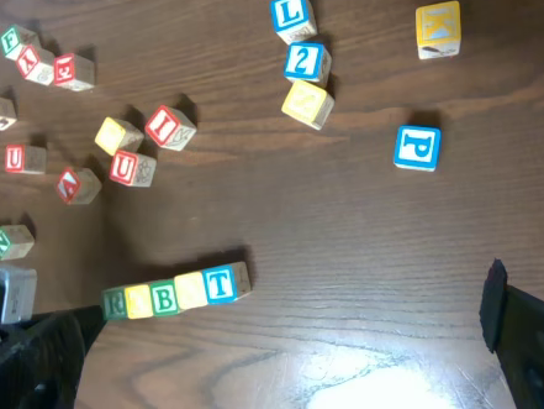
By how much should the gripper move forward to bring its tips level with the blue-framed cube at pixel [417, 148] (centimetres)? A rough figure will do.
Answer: 21 centimetres
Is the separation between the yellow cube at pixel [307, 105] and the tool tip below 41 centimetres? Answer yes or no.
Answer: yes
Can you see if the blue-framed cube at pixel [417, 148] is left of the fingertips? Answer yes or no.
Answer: no
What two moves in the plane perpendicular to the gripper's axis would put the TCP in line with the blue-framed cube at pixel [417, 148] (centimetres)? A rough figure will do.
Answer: right by 11 centimetres and down by 3 centimetres
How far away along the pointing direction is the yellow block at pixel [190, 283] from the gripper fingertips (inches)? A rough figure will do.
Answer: 9 inches
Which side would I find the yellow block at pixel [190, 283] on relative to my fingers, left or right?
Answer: left
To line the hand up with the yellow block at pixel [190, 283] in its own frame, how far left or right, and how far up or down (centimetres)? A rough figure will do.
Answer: left by 8 centimetres and down by 16 centimetres
